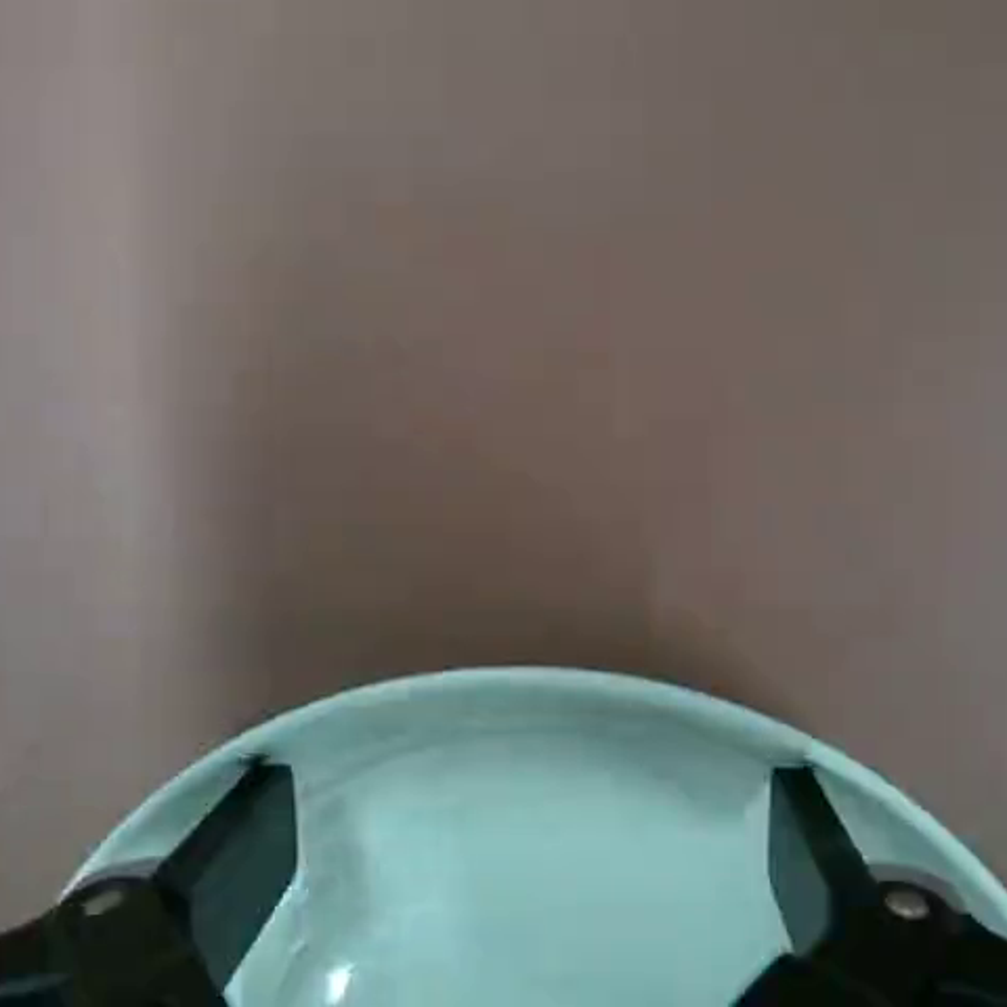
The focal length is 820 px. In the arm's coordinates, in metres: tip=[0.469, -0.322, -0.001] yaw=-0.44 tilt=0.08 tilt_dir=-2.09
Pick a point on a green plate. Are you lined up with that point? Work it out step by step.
Green plate: pixel (533, 880)
Spot straight below the gripper: (537, 779)
Gap right in the image ≈ -0.001 m
Gap up in the image ≈ -0.021 m
Image right, in the arm's axes = (cos(yaw), sin(yaw)) = (cos(-0.44), sin(-0.44)) = (0.905, -0.426)
Image up, in the arm's axes = (-sin(yaw), cos(yaw)) = (0.426, 0.905)
Move = gap right · image right + gap up · image up = -0.001 · (0.905, -0.426) + (-0.021) · (0.426, 0.905) = (-0.010, -0.019) m
Goal = tip + move = (0.469, -0.322) + (-0.010, -0.019) = (0.459, -0.341) m
Length of the move = √((-0.010)² + (-0.019)²) = 0.021 m
Lined up (within 0.02 m)? 0.021 ≥ 0.02, so no
